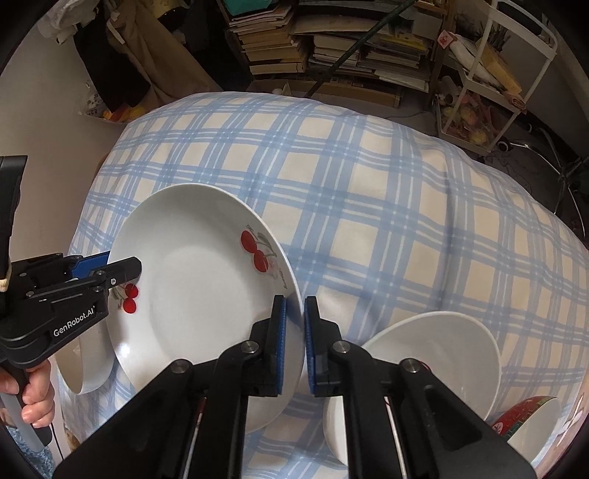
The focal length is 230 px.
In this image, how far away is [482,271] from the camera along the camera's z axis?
0.134 meters

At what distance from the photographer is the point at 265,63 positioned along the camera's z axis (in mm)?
621

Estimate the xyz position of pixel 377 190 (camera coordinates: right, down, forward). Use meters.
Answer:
(0.064, -0.041, 0.161)

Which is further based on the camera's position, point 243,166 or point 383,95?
point 383,95

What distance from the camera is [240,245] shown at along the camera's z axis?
151mm

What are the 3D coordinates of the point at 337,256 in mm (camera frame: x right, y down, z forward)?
(30, 8, 155)

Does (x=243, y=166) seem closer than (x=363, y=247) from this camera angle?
No

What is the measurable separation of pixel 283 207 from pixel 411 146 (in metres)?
0.130

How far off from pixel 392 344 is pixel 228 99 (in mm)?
311

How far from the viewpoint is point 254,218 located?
0.433 ft

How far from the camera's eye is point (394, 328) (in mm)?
100

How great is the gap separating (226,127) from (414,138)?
19.3cm

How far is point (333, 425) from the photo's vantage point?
3.74 inches

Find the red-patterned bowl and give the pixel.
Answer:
(530, 424)

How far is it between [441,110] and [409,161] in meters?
0.664

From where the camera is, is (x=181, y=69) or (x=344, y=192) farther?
(x=181, y=69)

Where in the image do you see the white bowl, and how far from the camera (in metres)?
(434, 357), 0.117 metres

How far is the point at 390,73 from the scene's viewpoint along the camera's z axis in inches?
21.65

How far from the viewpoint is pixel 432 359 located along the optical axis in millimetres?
118
